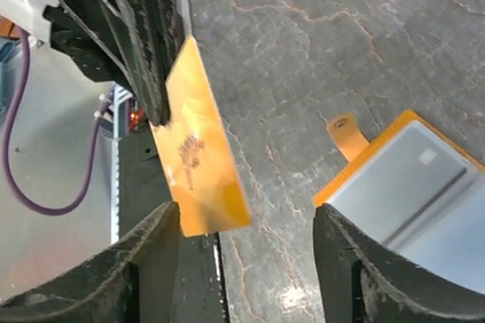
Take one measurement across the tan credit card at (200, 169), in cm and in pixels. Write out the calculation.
Physical span ≈ 5.3 cm
Edge pixels: (170, 73), (219, 230)
Apparent span = √((219 - 170)² + (230 - 73)²) = 164 px
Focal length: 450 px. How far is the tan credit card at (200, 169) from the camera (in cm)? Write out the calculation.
Depth = focal length × physical span / apparent span = 450 × 5.3 / 164 = 14.5 cm
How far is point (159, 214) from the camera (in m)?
0.130
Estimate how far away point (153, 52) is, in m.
0.152
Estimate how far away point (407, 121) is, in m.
0.340
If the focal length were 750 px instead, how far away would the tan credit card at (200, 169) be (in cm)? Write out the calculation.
Depth = focal length × physical span / apparent span = 750 × 5.3 / 164 = 24.2 cm
